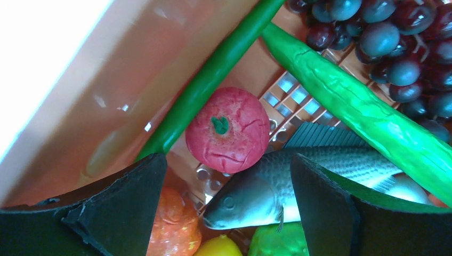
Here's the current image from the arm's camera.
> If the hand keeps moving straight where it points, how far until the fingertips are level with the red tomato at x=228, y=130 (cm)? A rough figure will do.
roughly 3 cm
